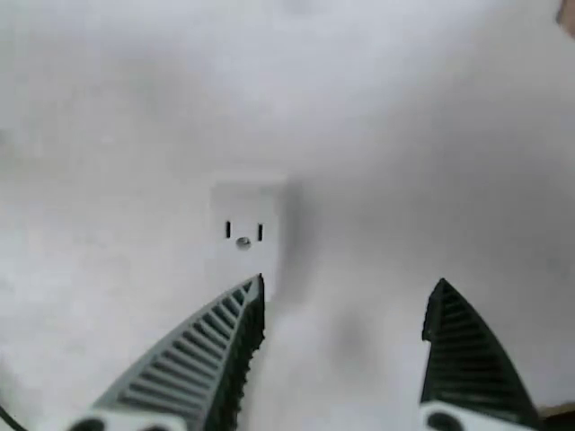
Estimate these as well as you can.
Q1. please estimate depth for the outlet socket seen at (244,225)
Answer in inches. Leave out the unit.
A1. 6.4

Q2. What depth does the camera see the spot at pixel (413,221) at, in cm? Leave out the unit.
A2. 15.4

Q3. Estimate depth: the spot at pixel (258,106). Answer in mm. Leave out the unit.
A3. 147

